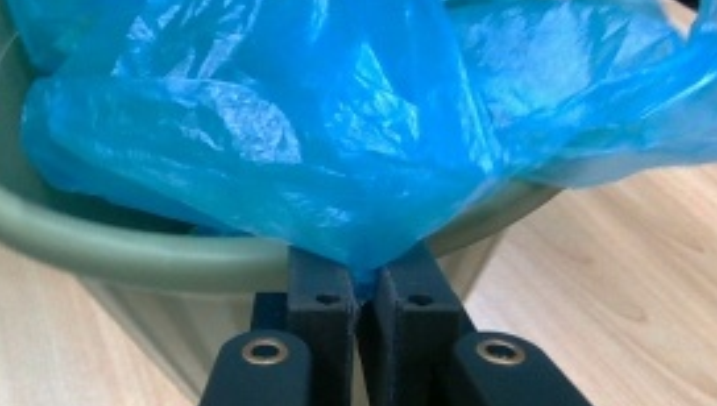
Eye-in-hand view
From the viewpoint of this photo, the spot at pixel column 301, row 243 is 9.4 cm away.
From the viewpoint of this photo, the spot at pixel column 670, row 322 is 32.8 cm away.
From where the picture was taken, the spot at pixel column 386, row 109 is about 10.0 cm away.
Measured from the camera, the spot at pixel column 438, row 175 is 9.5 cm away.
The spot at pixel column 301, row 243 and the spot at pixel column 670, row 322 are 30.0 cm apart.
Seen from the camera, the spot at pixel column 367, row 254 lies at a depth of 9.3 cm.
